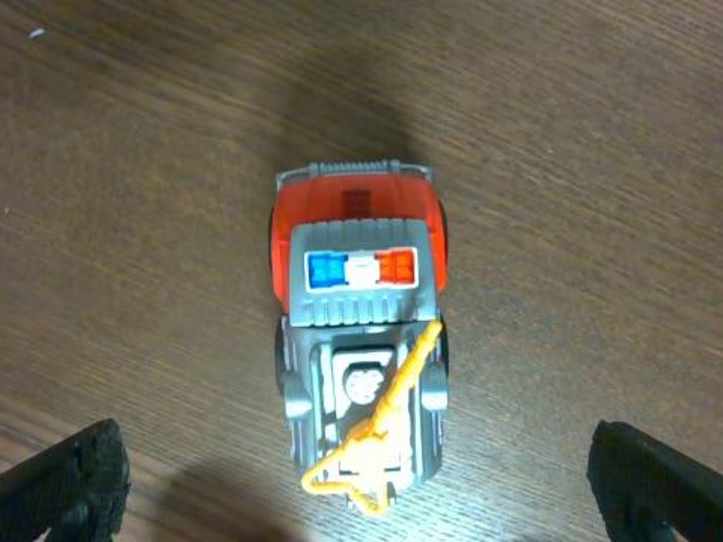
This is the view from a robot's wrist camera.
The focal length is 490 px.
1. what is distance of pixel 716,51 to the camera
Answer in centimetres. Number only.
19.9
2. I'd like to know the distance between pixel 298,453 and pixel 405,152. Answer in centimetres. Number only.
12.2
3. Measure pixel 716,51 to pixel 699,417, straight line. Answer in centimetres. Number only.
15.7
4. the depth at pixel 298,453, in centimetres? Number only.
14.5
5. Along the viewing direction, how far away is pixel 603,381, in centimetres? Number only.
21.3
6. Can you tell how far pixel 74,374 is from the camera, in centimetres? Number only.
20.5
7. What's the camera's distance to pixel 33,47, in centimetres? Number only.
19.0
